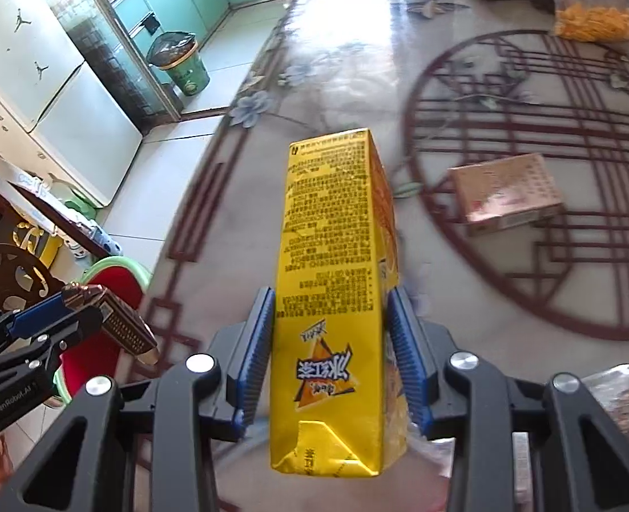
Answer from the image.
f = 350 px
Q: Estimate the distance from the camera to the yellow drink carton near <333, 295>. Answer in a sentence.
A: Judging by eye, the yellow drink carton near <333, 295> is 110 mm from the camera.
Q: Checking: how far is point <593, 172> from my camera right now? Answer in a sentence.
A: From the viewpoint of this photo, point <593, 172> is 250 mm away.
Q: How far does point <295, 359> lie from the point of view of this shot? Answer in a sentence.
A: Along the camera's viewing axis, point <295, 359> is 106 mm out.
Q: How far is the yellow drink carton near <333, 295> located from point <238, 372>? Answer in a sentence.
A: Point <238, 372> lies at a distance from the yellow drink carton near <333, 295> of about 41 mm.
